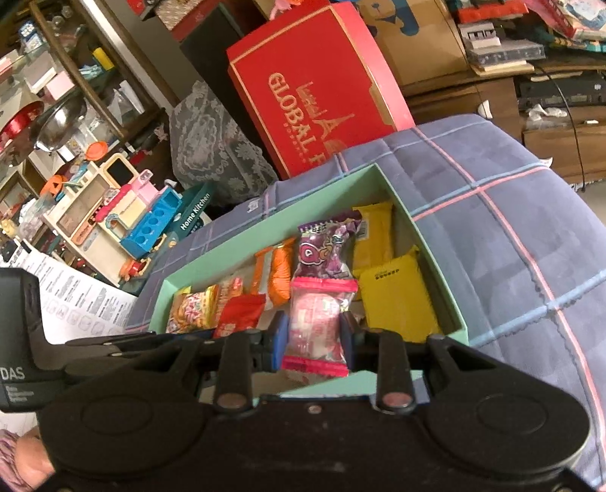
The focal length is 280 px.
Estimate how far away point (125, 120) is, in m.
1.030
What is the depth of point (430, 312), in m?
0.212
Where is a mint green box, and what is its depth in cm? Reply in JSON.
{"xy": [367, 187], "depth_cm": 35.0}
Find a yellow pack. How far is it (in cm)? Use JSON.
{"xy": [396, 299], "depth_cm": 23.5}
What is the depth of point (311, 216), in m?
0.374
